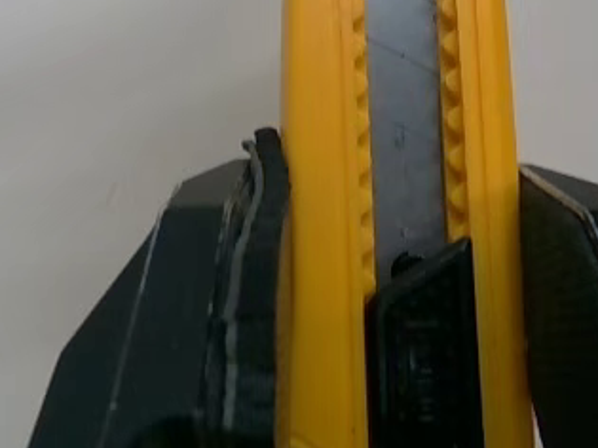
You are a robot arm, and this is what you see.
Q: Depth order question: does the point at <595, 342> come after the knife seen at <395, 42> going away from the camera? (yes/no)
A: no
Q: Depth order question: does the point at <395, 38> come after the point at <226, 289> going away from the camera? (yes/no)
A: yes
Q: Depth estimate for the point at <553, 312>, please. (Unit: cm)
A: about 7.4 cm
